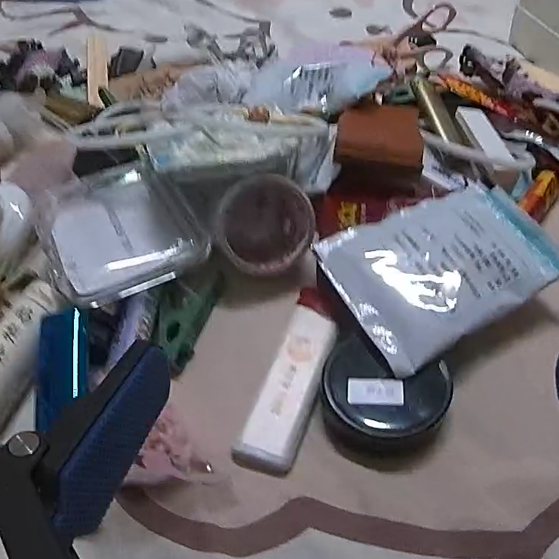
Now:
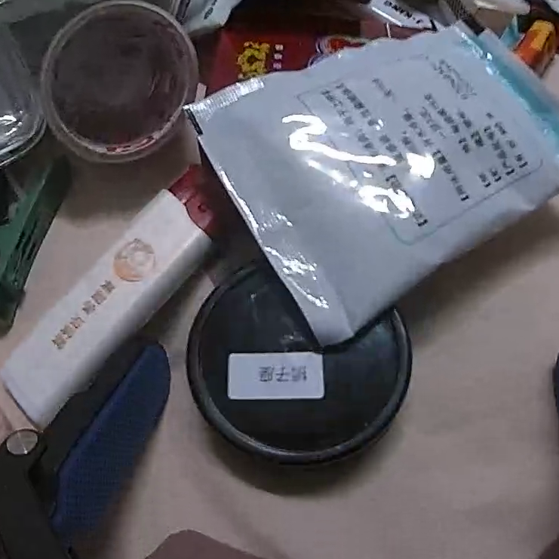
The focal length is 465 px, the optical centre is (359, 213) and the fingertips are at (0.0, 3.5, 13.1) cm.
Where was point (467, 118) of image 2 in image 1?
[479, 249]
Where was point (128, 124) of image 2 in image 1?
[265, 250]
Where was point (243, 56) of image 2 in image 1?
[340, 211]
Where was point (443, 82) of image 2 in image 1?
[465, 227]
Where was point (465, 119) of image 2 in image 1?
[478, 249]
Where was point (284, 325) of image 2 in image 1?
[375, 365]
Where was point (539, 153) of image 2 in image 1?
[528, 266]
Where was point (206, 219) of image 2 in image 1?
[329, 313]
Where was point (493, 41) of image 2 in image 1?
[502, 195]
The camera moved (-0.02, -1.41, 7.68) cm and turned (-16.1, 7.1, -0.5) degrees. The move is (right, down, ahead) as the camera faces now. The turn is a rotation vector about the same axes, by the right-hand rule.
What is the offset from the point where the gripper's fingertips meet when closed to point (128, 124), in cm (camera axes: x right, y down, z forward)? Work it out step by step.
In image 1: (265, 250)
Lens distortion: too large to triangulate
Depth by eye ≈ 11.6 cm
Right of the camera ≈ -6.4 cm
Down from the camera ≈ -2.5 cm
Offset = (right, down, depth) − fingertips = (-6.4, -2.5, 11.6) − (0.0, 3.5, 13.1) = (-6.4, -6.0, -1.5) cm
Between the fingers? no
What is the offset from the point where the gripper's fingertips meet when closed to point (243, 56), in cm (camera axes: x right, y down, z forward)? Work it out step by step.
In image 1: (340, 211)
Lens distortion: too large to triangulate
Depth by eye ≈ 12.7 cm
Right of the camera ≈ -3.4 cm
Down from the camera ≈ -4.6 cm
Offset = (right, down, depth) − fingertips = (-3.4, -4.6, 12.7) − (0.0, 3.5, 13.1) = (-3.4, -8.1, -0.4) cm
Between the fingers? no
